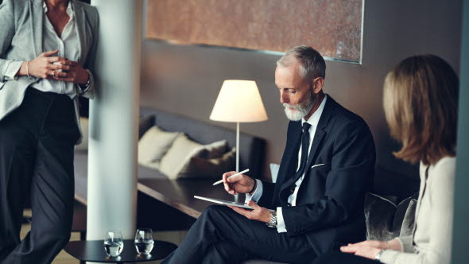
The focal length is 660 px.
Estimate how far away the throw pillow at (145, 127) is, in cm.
610.2
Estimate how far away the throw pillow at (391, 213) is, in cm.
298.2
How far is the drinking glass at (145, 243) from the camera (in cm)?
321.3
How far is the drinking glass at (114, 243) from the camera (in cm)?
317.4
